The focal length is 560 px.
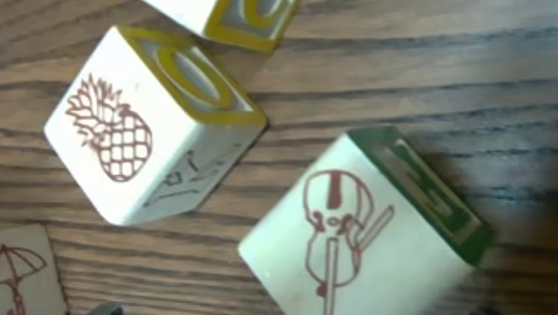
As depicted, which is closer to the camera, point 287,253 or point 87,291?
point 287,253

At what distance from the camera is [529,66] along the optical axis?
0.343 feet

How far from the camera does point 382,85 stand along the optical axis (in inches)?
4.66

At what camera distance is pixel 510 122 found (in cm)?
10.7

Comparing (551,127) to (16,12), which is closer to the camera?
(551,127)

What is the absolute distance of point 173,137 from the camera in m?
0.11

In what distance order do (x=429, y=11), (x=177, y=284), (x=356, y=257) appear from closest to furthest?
1. (x=356, y=257)
2. (x=429, y=11)
3. (x=177, y=284)

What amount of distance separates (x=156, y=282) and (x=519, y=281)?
0.293 feet

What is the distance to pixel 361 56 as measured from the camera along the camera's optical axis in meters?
0.12

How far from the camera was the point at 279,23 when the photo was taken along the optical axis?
0.12 metres

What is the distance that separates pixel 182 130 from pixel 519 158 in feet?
0.21

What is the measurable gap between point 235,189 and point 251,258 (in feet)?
0.12

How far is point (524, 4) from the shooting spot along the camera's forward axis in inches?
4.10

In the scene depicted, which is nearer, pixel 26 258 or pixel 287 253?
pixel 287 253

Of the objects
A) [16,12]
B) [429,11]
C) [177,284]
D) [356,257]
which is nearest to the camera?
[356,257]

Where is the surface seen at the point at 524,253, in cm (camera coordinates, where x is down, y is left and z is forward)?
(1.8, -4.7, 10.7)

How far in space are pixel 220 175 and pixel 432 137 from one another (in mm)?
51

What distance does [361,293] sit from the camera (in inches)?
3.60

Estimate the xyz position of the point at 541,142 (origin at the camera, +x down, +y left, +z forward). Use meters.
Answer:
(-0.003, -0.050, 0.105)

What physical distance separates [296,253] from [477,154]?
1.67 inches

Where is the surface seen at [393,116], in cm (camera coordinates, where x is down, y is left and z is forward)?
(-0.9, -2.4, 11.8)

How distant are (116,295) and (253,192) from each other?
2.09 inches

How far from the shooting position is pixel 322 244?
0.09 metres
